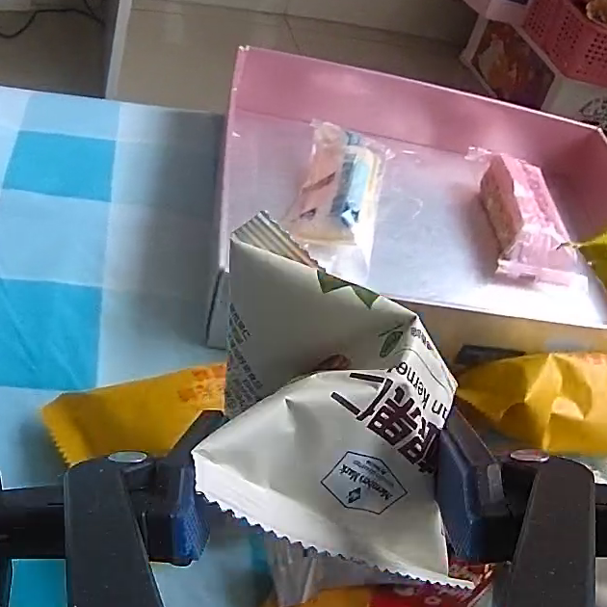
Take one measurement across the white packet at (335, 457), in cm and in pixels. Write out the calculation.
Actual size ≈ 5.1 cm
Edge pixels: (320, 550), (365, 288)
Size in pixels = √((365 - 320)² + (550 - 288)²) = 266 px
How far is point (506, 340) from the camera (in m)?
0.307
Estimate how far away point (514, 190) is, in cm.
40.1
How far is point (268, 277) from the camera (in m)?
0.147
